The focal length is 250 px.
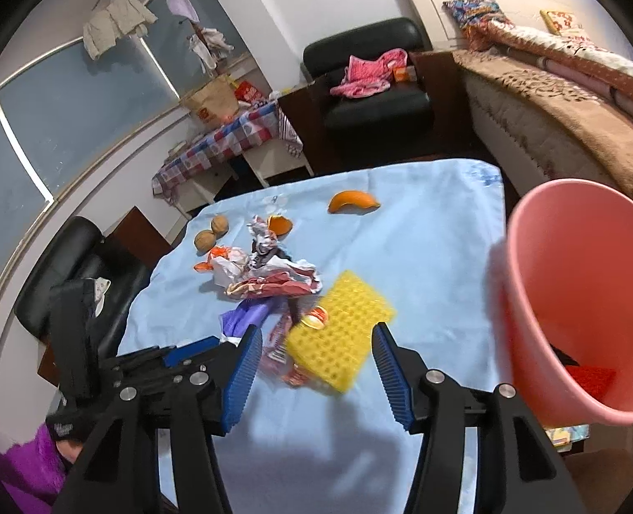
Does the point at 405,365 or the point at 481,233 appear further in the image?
the point at 481,233

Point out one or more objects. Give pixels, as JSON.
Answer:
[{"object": "pink bin", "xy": [577, 291]}]

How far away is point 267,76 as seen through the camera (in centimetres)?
154.6

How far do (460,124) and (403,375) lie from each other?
132.1 cm

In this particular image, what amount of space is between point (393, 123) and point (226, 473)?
1.324m

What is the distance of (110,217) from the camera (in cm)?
141.2

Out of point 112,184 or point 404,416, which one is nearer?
point 404,416

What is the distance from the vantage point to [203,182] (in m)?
1.806

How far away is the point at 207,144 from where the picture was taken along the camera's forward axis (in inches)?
56.16

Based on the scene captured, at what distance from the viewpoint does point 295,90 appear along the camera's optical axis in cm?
107.9

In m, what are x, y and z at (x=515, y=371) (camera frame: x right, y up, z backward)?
(0.134, -0.076, -0.118)

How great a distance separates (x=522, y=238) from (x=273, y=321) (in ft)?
0.788

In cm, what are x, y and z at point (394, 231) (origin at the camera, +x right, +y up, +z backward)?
(8.0, 2.6, -25.3)

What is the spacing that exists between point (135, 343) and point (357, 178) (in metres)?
0.420

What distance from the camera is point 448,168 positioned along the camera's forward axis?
0.859 ft

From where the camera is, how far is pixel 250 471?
0.464 ft

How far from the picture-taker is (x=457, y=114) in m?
0.947

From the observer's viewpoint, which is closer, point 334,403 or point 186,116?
point 334,403
